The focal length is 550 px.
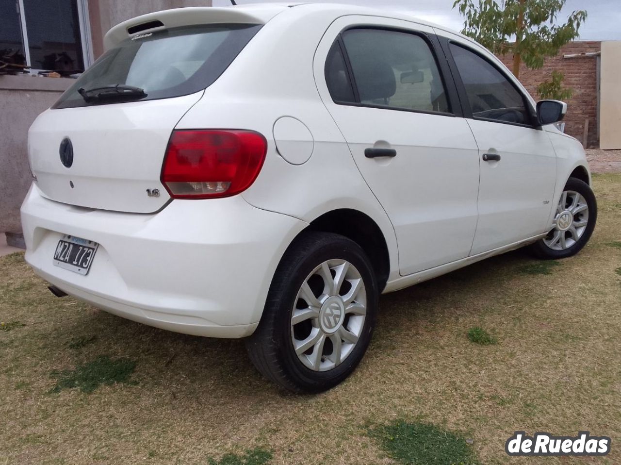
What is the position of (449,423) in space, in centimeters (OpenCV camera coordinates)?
(56, 77, 220)

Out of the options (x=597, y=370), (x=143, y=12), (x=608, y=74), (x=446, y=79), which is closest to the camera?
(x=597, y=370)

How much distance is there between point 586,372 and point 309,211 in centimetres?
155

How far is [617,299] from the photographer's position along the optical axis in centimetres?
345

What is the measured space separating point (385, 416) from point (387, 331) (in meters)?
0.86

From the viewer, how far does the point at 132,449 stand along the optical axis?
2074 millimetres

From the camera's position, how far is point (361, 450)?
2.05 metres

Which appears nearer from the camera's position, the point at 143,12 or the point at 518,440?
the point at 518,440

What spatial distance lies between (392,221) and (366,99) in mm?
586

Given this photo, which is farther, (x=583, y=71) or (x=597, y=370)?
(x=583, y=71)

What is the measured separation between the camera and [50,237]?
2.49m

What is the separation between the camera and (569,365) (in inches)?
104

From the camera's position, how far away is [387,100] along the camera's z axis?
2.67 metres

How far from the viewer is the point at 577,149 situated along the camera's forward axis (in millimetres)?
4293

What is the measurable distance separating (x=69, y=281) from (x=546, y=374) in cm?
218

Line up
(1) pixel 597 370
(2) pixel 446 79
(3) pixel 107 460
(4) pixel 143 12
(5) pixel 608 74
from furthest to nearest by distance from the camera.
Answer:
(5) pixel 608 74 → (4) pixel 143 12 → (2) pixel 446 79 → (1) pixel 597 370 → (3) pixel 107 460

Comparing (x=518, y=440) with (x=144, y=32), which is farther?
(x=144, y=32)

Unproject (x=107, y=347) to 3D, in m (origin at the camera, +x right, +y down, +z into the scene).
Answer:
(-1.09, 0.62, 2.95)

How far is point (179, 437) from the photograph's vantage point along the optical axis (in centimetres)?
215

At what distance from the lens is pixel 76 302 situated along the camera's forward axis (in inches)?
143

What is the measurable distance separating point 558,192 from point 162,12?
9.86ft

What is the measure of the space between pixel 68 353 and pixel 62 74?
4181 mm

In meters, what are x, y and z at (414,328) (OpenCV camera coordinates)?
(0.59, 0.55, 3.12)
